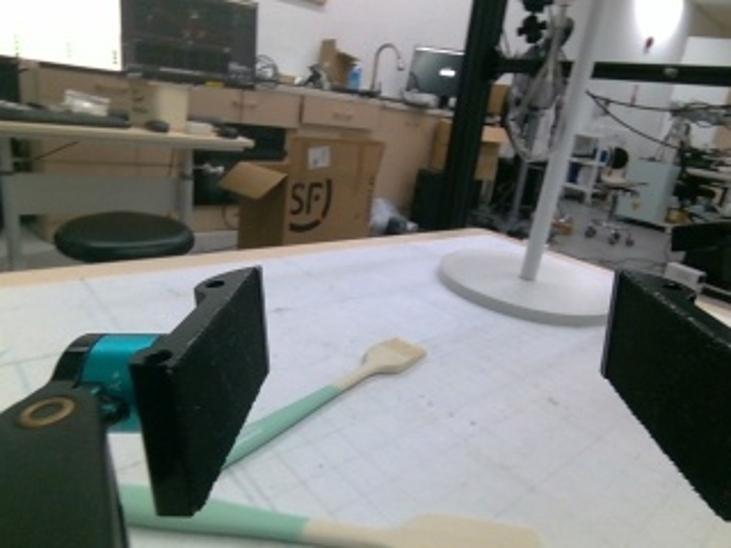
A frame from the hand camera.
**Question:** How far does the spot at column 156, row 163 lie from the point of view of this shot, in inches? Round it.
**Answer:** 85 in, roughly.

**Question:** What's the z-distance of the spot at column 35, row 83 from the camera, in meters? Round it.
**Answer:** Depth: 1.68 m.

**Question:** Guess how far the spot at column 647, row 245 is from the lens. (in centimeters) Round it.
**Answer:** The spot at column 647, row 245 sits about 358 cm away.

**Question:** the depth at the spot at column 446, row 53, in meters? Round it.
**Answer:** I'd say 3.82 m.

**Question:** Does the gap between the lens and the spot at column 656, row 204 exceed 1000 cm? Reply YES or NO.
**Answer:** NO

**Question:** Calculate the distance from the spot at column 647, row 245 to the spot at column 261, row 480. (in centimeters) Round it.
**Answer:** 399 cm or so.

